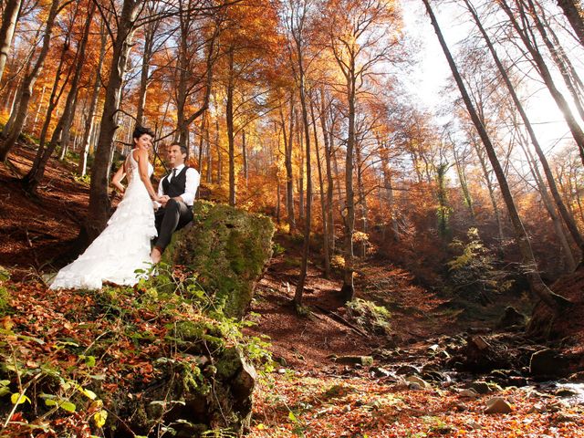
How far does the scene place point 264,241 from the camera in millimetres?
5449

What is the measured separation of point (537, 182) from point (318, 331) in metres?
15.0

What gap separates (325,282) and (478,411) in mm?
11075

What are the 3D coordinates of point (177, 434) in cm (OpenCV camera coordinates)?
(-75, 142, 214)

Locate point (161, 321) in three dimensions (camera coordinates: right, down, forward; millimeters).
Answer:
(-1041, 816, 2584)

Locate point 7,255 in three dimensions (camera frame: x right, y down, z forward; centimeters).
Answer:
(-530, 67, 607)

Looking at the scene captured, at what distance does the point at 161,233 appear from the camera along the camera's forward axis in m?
3.84

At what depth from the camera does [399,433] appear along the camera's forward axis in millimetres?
3574

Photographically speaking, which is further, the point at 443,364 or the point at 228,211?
the point at 443,364

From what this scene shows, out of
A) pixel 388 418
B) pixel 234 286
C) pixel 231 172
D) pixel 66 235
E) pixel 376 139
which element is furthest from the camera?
pixel 376 139

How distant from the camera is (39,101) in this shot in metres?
28.3

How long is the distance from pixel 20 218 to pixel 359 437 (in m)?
8.27

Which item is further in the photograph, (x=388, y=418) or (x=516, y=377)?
(x=516, y=377)

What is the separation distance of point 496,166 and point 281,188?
20.9 meters

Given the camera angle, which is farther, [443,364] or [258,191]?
[258,191]

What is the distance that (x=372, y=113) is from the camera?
14953 millimetres

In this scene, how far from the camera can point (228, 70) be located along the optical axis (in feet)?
38.3

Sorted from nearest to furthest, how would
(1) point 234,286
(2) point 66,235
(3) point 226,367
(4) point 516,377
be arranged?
(3) point 226,367 < (1) point 234,286 < (4) point 516,377 < (2) point 66,235

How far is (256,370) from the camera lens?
10.5ft

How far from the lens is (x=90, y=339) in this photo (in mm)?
2004

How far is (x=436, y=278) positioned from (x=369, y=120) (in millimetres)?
11146

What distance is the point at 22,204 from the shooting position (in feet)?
26.4

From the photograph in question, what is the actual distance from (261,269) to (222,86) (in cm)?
1058
